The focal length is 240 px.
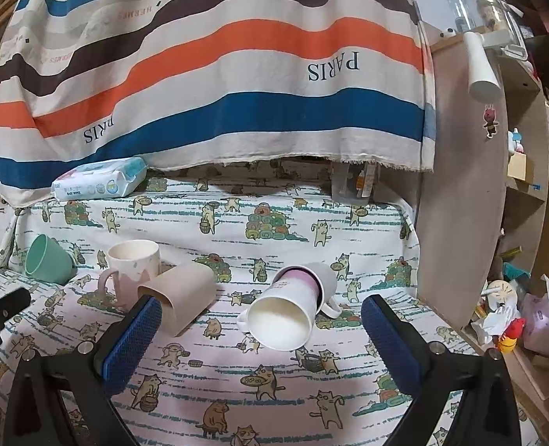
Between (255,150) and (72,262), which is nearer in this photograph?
(255,150)

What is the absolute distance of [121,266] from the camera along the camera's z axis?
0.268m

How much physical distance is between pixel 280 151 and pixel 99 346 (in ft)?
1.203

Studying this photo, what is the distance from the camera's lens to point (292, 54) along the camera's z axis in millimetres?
337

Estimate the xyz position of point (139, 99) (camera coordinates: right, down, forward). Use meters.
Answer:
(-0.263, -0.247, 0.373)

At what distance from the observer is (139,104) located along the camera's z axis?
1.239 ft

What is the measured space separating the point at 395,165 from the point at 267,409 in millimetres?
374

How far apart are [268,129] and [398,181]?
1.018ft

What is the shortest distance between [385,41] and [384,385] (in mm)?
500

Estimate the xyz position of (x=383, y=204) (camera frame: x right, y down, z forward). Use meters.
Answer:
(0.215, -0.037, 0.440)

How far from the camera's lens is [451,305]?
307 millimetres

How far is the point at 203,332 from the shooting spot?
28.5 centimetres

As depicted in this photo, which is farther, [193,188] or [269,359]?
[193,188]

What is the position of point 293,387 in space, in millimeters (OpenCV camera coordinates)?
(21, 170, 207)

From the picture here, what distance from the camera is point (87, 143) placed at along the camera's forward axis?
414mm

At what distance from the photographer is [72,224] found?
14.35 inches

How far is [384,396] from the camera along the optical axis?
18.8 cm

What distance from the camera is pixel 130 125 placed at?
0.398 m

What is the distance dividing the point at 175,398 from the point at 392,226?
452 mm

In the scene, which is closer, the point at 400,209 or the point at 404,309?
the point at 404,309

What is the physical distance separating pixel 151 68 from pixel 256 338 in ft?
1.628

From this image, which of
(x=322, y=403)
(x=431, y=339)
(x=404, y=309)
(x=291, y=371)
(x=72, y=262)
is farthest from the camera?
(x=72, y=262)

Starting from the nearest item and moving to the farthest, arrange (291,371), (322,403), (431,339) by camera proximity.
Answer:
(322,403) < (291,371) < (431,339)
